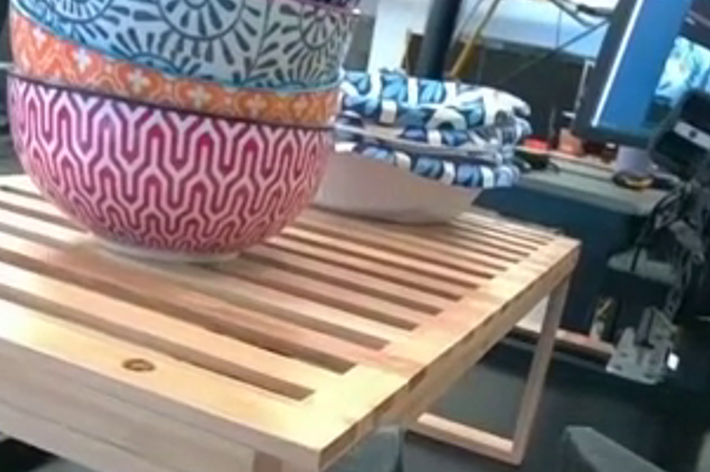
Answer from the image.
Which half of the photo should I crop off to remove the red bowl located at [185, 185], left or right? left
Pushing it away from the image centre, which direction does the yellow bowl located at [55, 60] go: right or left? left
